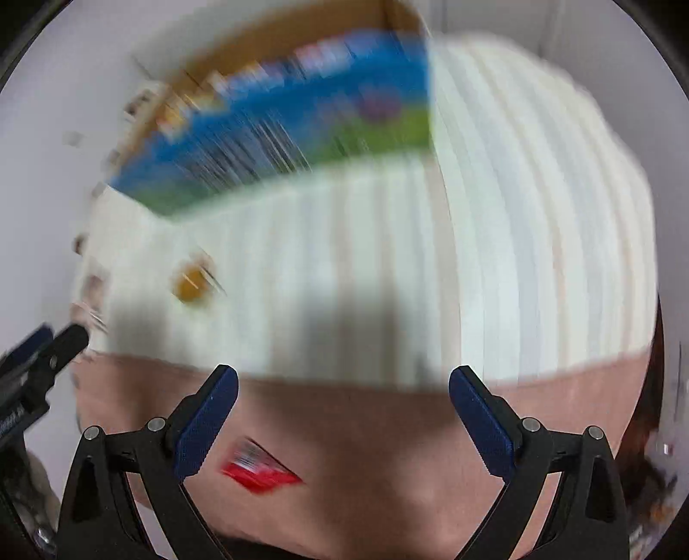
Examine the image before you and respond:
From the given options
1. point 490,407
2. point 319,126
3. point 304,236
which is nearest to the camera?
point 490,407

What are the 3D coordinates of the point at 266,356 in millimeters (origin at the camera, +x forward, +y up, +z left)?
(221, -56, 65)

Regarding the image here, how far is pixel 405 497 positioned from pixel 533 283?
0.191 metres

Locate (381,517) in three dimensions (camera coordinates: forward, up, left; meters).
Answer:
(0.164, -0.190, -0.034)

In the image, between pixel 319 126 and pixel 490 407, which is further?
pixel 319 126

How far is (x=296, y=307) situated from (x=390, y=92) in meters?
0.181

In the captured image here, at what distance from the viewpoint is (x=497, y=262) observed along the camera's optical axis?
166mm

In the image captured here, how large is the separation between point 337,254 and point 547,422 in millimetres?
220

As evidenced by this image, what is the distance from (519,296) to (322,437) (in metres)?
0.187

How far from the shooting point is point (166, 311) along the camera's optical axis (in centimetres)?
26.2

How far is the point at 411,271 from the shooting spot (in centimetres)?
19.1

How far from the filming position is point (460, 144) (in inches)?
7.42

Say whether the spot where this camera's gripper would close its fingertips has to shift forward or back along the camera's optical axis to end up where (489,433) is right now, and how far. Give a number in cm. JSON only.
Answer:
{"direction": "back", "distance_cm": 6.1}

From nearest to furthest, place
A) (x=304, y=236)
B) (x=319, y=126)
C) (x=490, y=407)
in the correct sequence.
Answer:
(x=490, y=407)
(x=319, y=126)
(x=304, y=236)

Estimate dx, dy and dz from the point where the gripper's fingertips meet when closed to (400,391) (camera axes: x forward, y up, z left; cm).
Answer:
(5.5, -3.6, -4.3)

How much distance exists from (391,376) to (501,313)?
92 millimetres

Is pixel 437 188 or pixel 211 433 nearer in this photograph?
pixel 211 433

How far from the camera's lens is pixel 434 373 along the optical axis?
0.175 meters

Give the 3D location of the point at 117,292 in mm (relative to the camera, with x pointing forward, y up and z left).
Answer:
(278, 1, 316)

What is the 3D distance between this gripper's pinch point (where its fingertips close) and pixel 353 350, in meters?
0.074

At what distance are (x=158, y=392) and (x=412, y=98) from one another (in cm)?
38.4

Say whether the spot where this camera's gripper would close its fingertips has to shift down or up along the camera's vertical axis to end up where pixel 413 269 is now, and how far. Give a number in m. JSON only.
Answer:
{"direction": "up", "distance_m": 0.054}

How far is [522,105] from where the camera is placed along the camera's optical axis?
0.170 metres

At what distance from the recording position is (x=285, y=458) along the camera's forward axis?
0.199 m

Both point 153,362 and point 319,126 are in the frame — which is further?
point 153,362

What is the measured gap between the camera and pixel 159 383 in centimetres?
25.0

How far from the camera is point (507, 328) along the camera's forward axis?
0.517 ft
